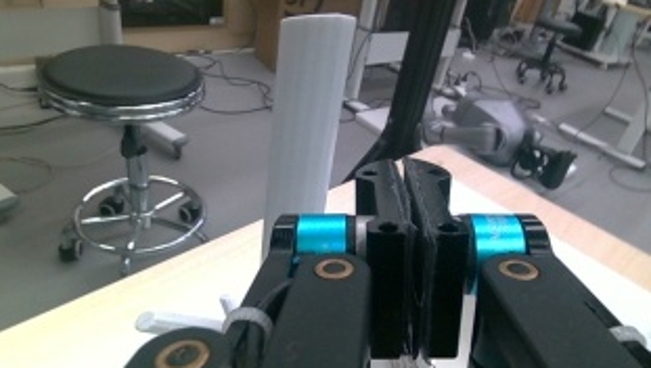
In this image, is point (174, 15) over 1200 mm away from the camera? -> yes
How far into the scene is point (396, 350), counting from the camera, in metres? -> 0.086 m
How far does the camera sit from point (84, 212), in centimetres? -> 134.6 cm
